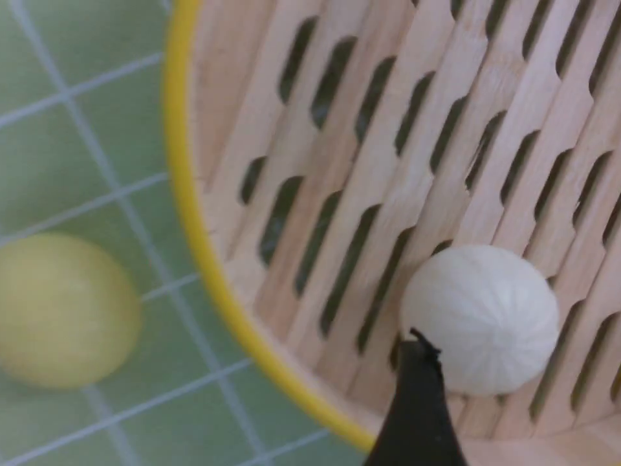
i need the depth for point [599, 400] 0.224 meters
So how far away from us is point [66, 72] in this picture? 0.223 meters
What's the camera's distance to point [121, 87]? 0.225 meters
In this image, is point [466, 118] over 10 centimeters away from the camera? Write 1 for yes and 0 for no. 1
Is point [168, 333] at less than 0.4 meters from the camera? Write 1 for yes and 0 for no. 1
